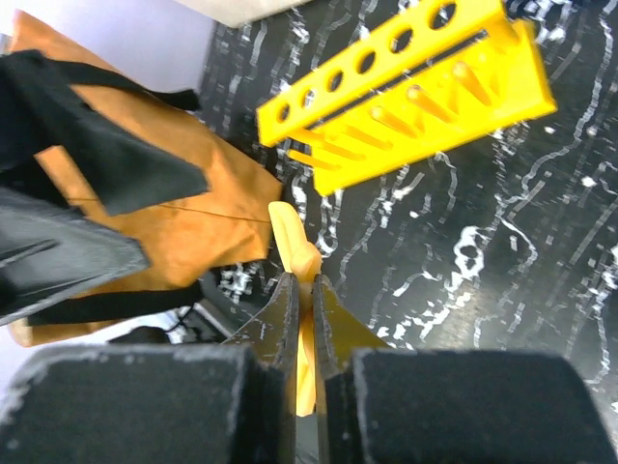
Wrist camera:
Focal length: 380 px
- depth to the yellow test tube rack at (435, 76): 0.336m.
